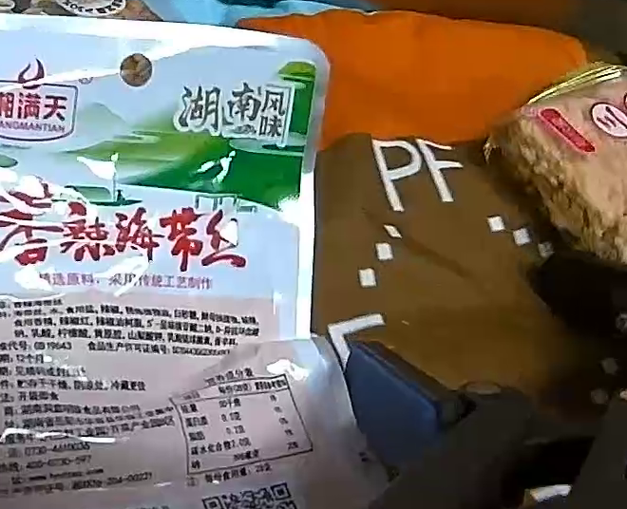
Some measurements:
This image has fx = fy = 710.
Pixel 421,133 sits 8.7 inches from the camera.
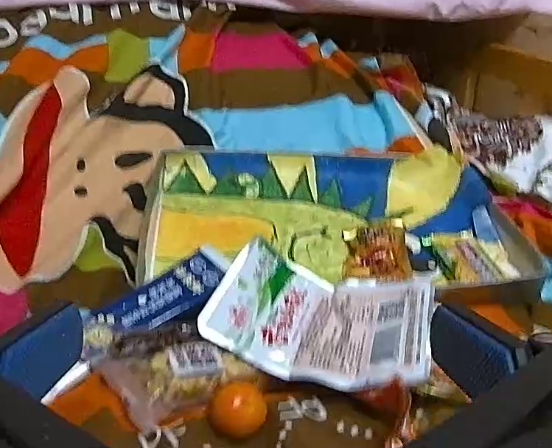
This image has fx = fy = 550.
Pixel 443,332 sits 5.1 inches from the camera.
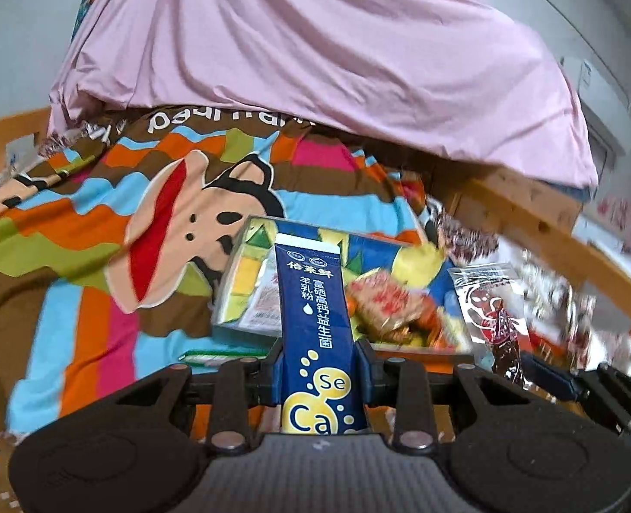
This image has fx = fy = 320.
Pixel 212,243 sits 18.2 inches from the camera.
